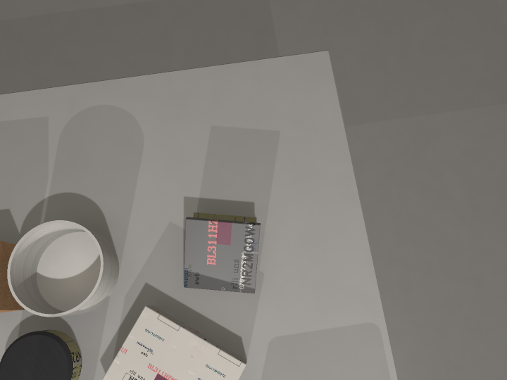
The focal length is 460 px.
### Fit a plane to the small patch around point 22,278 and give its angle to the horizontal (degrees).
roughly 89 deg

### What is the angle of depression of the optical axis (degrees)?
roughly 76 deg

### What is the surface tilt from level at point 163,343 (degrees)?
roughly 0 deg

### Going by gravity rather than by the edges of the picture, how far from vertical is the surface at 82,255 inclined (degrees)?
roughly 90 deg

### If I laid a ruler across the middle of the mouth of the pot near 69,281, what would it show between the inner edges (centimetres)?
roughly 10.2 centimeters

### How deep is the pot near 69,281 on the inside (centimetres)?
roughly 6.3 centimeters

